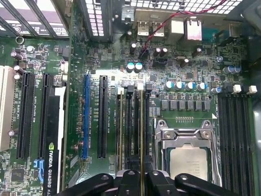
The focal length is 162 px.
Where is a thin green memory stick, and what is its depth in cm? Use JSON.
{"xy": [142, 134], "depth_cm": 16.8}
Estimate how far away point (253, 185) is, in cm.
18.9
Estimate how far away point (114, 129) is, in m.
0.182
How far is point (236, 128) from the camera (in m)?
0.195
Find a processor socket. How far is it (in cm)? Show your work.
Location: (188, 157)
Edges: (154, 152), (217, 153)
Size in the image = sqrt((217 - 154)**2 + (153 - 152)**2) = 63 px
Physical size ~ 7.3 cm
Depth = focal length * physical size / size in the image = 162 * 7.3 / 63 = 18.8 cm
